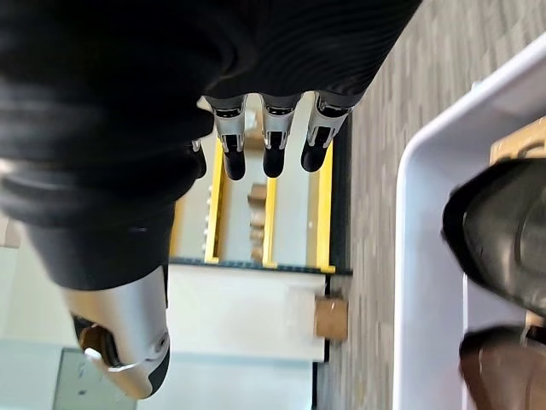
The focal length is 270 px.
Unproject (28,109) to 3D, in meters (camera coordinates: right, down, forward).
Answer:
(-0.040, -0.019, 0.047)

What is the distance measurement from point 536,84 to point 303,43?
24.5 cm

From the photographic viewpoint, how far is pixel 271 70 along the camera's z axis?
0.074 meters

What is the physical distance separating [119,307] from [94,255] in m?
0.017

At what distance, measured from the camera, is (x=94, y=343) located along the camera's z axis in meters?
0.070

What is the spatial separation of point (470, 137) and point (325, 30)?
0.940 ft

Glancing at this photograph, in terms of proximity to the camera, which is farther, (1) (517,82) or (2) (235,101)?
(1) (517,82)

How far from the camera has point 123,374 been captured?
0.077m

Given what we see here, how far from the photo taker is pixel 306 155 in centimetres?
16.7

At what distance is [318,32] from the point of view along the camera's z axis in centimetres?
6.4

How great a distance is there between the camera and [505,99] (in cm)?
22.2

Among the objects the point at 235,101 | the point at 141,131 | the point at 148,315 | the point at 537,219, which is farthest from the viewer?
the point at 537,219

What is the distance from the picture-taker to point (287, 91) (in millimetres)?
87

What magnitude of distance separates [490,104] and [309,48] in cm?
25.6

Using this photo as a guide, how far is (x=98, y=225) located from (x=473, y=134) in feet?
1.095

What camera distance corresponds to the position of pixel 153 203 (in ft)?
0.185

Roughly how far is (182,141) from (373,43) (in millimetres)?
56

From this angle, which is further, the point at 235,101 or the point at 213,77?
the point at 235,101

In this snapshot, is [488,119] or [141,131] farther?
[488,119]

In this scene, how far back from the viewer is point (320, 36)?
6.5cm

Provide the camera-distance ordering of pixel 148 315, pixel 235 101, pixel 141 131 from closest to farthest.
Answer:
pixel 141 131 → pixel 148 315 → pixel 235 101

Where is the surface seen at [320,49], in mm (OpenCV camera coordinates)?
(16, -43, 69)

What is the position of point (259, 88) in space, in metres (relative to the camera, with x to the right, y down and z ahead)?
(0.000, -0.041, 0.085)
